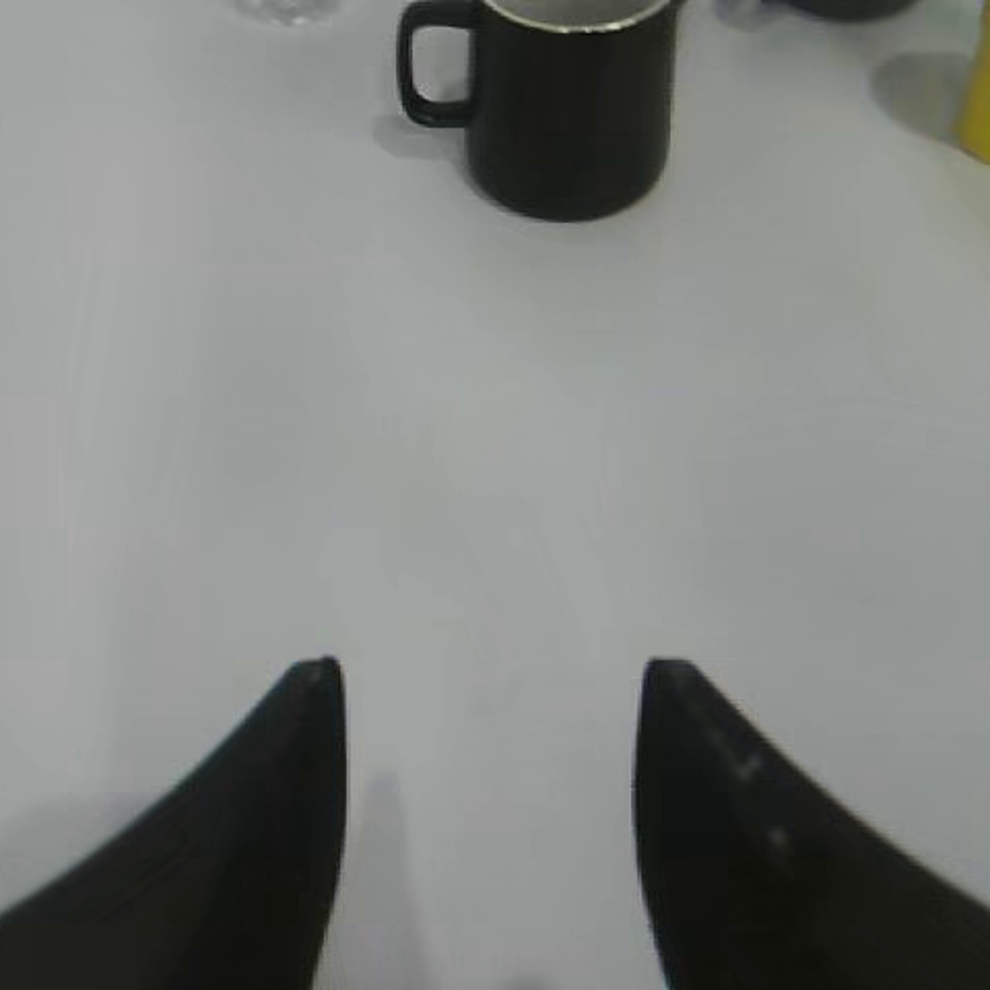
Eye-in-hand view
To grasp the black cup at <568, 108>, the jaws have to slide right.
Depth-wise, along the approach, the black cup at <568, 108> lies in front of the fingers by 31.5 centimetres.
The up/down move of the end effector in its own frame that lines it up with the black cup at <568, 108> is 5.8 centimetres up.
